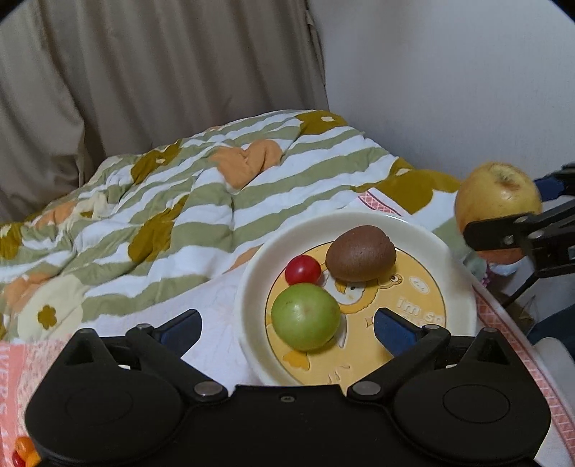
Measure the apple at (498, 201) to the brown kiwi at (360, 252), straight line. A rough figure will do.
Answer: Roughly 12cm
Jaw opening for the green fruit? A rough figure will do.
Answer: Roughly 5cm
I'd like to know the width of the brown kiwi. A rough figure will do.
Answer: Roughly 6cm
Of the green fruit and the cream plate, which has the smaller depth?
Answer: The green fruit
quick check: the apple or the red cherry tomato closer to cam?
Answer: The apple
